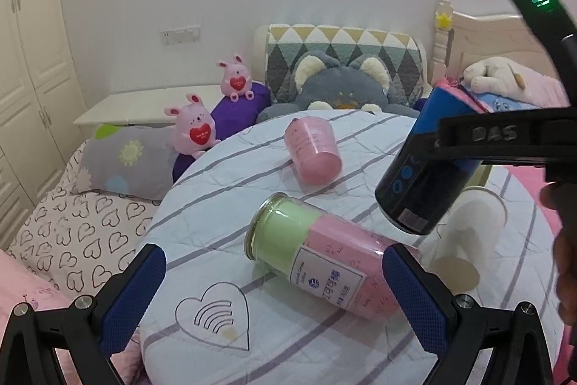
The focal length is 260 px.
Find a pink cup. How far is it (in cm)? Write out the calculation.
Pixel: (312, 154)
Edge pixels: (302, 117), (325, 185)
Size in the image = √((325 - 302)² + (185 - 117)²) = 72 px
True size ≈ 8.7 cm
Distance = focal length × true size / size in the image = 260 × 8.7 / 72 = 31.4 cm
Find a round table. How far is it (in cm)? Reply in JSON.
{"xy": [278, 350], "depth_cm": 16.5}
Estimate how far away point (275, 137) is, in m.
0.41
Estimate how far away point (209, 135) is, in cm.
61.5
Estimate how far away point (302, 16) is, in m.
1.02
